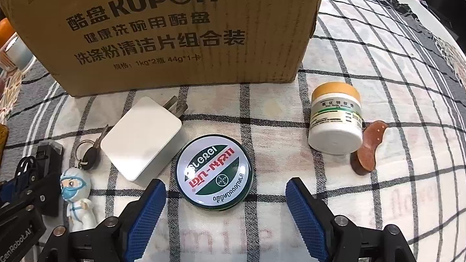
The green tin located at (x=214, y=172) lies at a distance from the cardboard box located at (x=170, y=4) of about 10.0 cm.
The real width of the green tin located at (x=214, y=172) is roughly 4.6 cm.
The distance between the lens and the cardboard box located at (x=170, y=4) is 9.0 cm.
